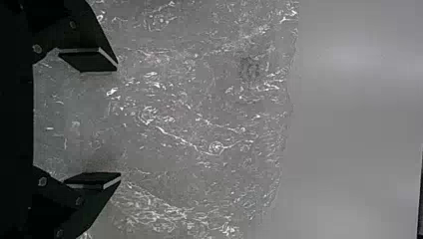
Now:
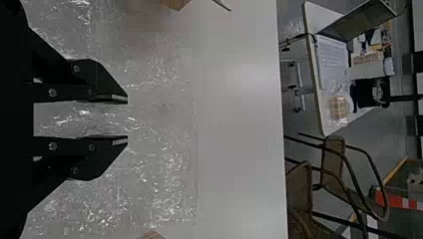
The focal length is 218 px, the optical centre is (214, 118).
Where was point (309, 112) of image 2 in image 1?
out of view
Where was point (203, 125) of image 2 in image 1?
[303, 110]
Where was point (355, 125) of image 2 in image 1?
out of view
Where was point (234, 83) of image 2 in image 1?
[361, 41]
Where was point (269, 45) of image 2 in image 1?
out of view
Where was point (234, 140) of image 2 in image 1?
[351, 139]
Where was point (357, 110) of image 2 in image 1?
out of view
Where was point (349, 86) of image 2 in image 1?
out of view
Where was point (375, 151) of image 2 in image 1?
out of view
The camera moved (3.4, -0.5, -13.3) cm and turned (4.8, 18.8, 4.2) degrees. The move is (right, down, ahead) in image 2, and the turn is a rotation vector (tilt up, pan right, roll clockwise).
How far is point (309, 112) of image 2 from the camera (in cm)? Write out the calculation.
Match in image 1: out of view, so can't triangulate
Estimated depth ≈ 237.1 cm
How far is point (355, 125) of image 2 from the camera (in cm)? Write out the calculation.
Match in image 1: out of view, so can't triangulate
Estimated depth ≈ 366.0 cm
